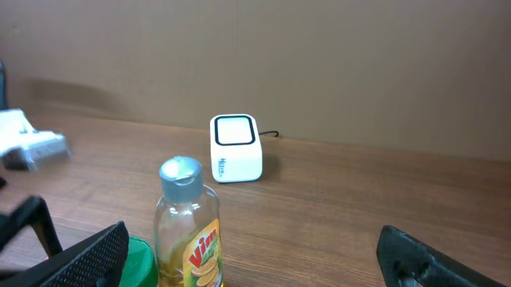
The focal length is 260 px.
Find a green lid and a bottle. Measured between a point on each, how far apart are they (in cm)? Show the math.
Green lid: pixel (140, 270), depth ≈ 20.4 cm
Bottle: pixel (187, 219), depth ≈ 19.9 cm
Gap across the image ≈ 5.8 cm
Depth gap = 20.4 - 19.9 = 0.5 cm
Total distance = √(gap across the image² + depth gap²) = √(5.8² + 0.5²) = 5.8 cm
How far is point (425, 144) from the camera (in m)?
0.569
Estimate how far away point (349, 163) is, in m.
0.530
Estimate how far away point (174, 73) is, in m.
0.650
